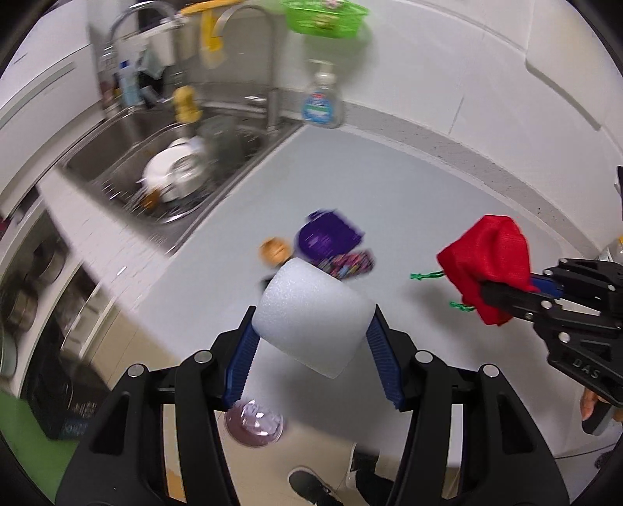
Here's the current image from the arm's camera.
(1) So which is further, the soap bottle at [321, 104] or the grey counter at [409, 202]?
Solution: the soap bottle
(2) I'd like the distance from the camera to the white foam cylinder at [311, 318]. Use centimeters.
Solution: 9.2 centimeters
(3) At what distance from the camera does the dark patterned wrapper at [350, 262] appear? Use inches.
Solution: 10.1 inches
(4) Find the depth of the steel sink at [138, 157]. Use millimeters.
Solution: 433 millimeters
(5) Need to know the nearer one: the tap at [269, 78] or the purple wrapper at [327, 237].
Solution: the purple wrapper
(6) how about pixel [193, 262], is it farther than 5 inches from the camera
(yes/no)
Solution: yes
